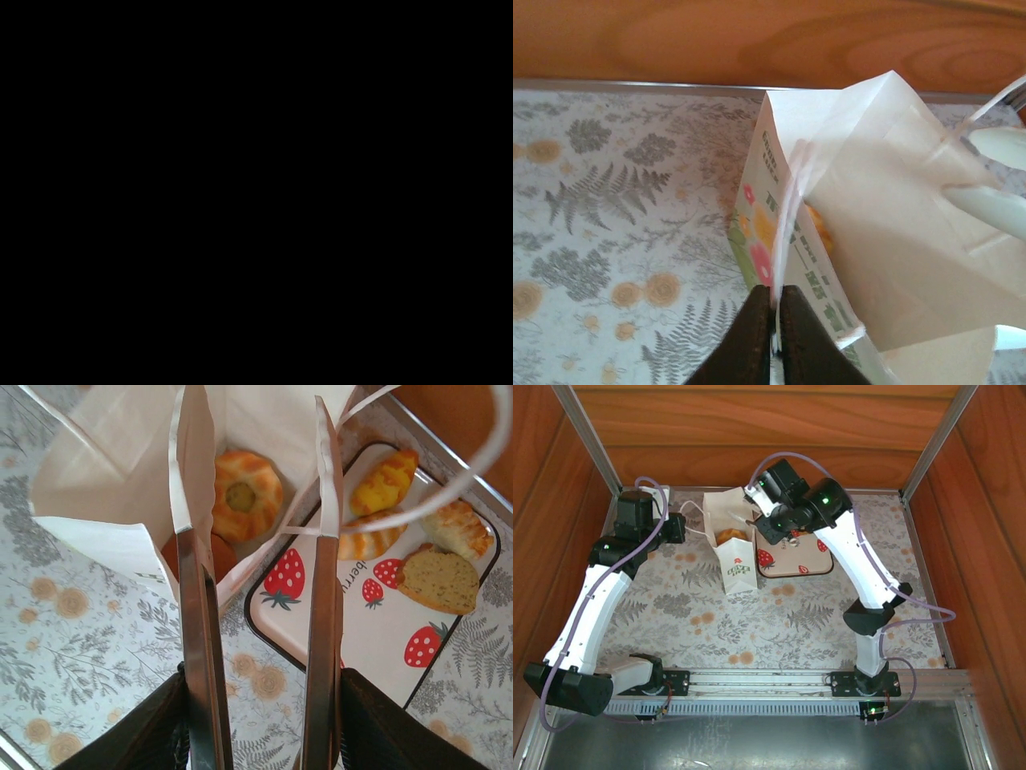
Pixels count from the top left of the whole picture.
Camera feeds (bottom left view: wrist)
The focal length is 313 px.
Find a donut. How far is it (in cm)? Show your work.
Position in the image: (244, 493)
Edge pixels: (246, 540), (249, 452)
Apparent span = √((249 - 246)² + (540 - 452)²) = 88 px
Actual span ≈ 10.3 cm
Depth = focal length · actual span / apparent span = 313 · 10.3 / 88 = 36.6 cm
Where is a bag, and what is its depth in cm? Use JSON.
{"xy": [96, 457], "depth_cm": 19.7}
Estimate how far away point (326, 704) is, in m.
0.08
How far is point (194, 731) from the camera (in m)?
0.08
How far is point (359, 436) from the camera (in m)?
0.49
